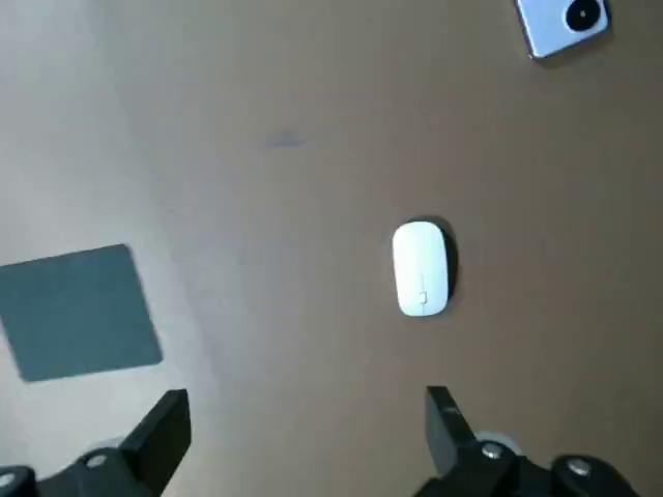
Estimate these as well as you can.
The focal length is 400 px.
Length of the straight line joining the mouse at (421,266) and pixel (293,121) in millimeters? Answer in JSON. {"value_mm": 217}
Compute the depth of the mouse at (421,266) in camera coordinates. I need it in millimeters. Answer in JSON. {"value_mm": 452}
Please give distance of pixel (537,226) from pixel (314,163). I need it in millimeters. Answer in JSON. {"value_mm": 263}
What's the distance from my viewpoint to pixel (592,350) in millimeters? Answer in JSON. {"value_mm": 476}
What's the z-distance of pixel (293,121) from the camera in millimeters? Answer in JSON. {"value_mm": 450}
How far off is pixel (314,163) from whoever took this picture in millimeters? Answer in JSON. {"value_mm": 457}
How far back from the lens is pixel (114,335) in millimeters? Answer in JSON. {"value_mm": 522}
